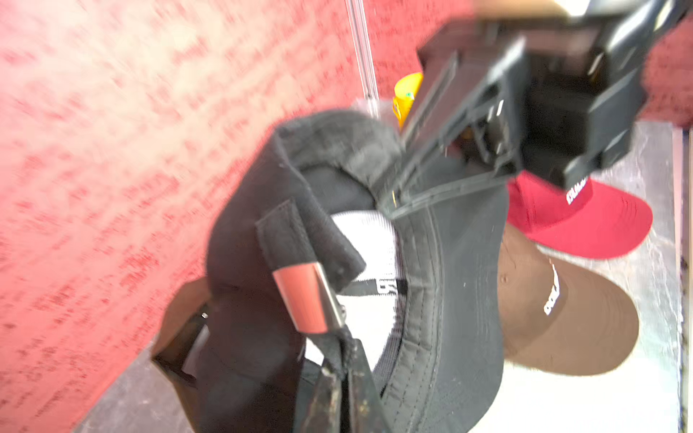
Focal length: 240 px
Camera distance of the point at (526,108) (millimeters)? 116
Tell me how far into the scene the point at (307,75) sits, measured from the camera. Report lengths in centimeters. 61.9
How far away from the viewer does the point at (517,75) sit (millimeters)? 106
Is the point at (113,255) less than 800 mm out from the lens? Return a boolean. True
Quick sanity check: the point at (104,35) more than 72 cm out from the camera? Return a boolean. False
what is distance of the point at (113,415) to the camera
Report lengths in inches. 16.4
